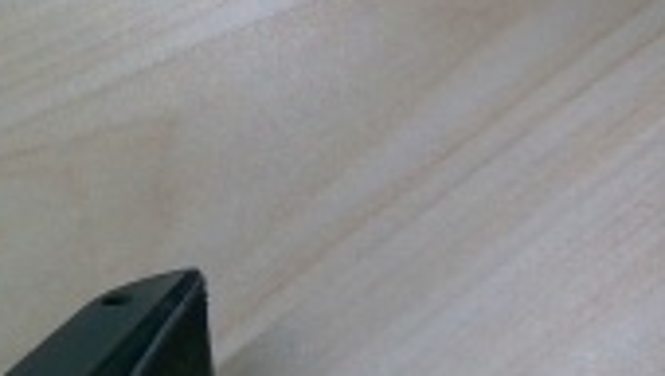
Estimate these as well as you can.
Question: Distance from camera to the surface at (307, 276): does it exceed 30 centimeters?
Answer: No.

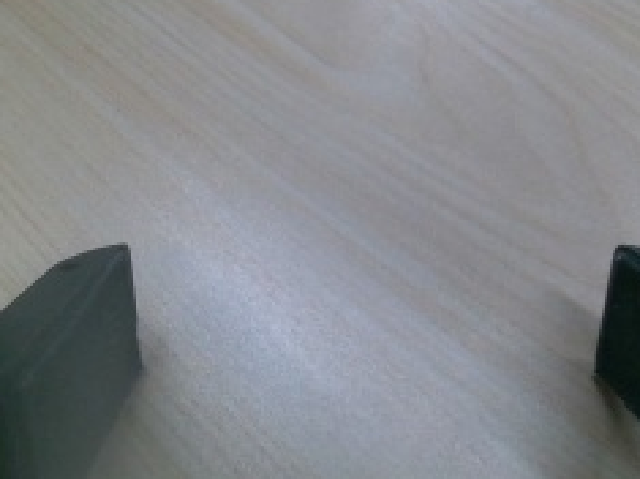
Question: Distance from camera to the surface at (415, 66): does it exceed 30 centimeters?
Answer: No.

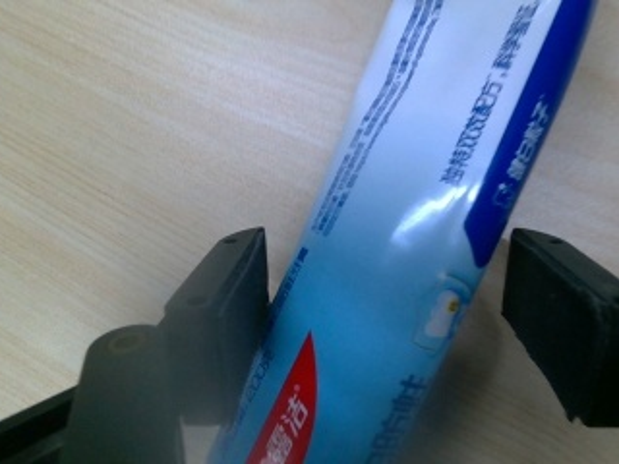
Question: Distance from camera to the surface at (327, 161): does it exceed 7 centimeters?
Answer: Yes.

